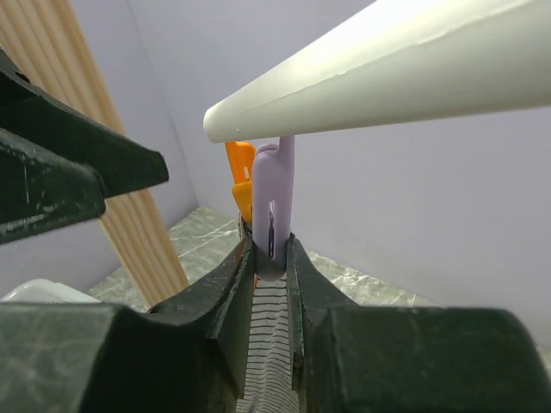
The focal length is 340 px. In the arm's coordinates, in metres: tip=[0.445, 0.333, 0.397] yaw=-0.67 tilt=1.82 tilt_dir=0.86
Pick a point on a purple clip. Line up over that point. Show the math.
Purple clip: at (274, 161)
Going straight down, the gripper lands at: (269, 246)
Error right in the image ≈ 0.008 m
Error up in the image ≈ -0.004 m
Image right, in the arm's axes = (cos(yaw), sin(yaw)) = (cos(-0.67), sin(-0.67)) = (0.784, -0.621)
Image up, in the arm's axes = (-sin(yaw), cos(yaw)) = (0.621, 0.784)
Move = error right × image right + error up × image up = 0.008 × (0.784, -0.621) + (-0.004) × (0.621, 0.784) = (0.004, -0.008) m
Goal = tip + move = (0.445, 0.333) + (0.004, -0.008) = (0.449, 0.325) m
Distance to move = √(0.004² + (-0.008)²) = 0.009 m
Lined up before the move (within 0.02 m)? 0.009 < 0.02, so yes
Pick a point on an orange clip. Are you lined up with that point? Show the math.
Orange clip: at (239, 152)
Going straight down, the gripper lands at: (269, 246)
Error right in the image ≈ -0.012 m
Error up in the image ≈ 0.041 m
Image right, in the arm's axes = (cos(yaw), sin(yaw)) = (cos(-0.67), sin(-0.67)) = (0.784, -0.621)
Image up, in the arm's axes = (-sin(yaw), cos(yaw)) = (0.621, 0.784)
Move = error right × image right + error up × image up = -0.012 × (0.784, -0.621) + 0.041 × (0.621, 0.784) = (0.016, 0.040) m
Goal = tip + move = (0.445, 0.333) + (0.016, 0.040) = (0.461, 0.373) m
Distance to move = √(0.016² + 0.040²) = 0.043 m
Lined up (within 0.02 m)? 0.043 ≥ 0.02, so no
